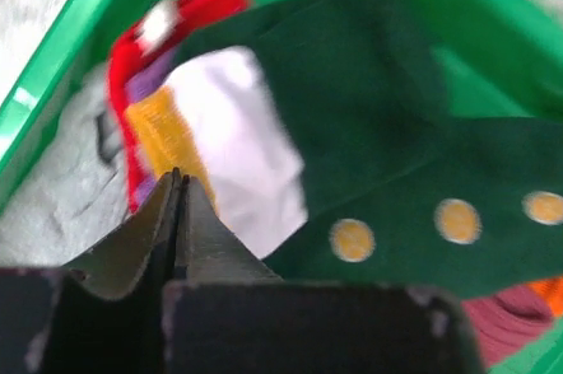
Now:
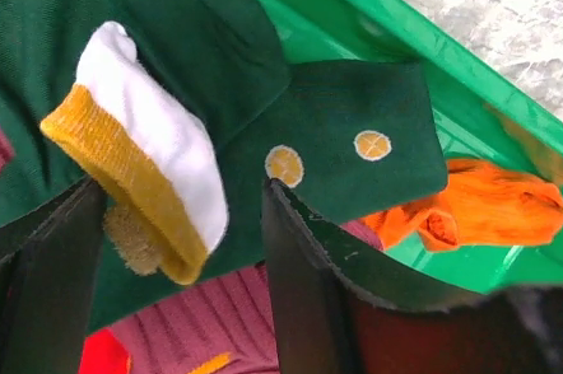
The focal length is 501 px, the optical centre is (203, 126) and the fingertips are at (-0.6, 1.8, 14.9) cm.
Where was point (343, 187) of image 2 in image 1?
[515, 249]
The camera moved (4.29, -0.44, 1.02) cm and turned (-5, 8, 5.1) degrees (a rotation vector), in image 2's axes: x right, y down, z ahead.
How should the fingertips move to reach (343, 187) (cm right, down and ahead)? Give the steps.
In image 1: (515, 249)
Lens distortion: small
With the camera's turn undone = (515, 249) rotated by (5, -8, -5.1) degrees = (428, 174)
Shift in x = 428 - 343 = 85 px
Pixels from centre = 428 - 203 = 225 px
Depth = (focal length * move right - pixels from centre * move ahead) / shift = (501 * 4.29 - 225 * 1.02) / 85 = (2149.29 - 229.5) / 85 = 1919.79 / 85 = 22.6 cm
Right of the camera = (x - centre x) * depth / focal length = (343 - 203) * 22.6 / 501 = 6.3 cm
Down from the camera = (y - centre y) * depth / focal length = (187 - 126) * 22.6 / 501 = 2.8 cm
From the fingertips = (right, down, depth) - fingertips = (6.3, 2.8, 22.6) - (-0.6, 1.8, 14.9) = (6.9, 1.0, 7.7) cm
Between the fingers? no
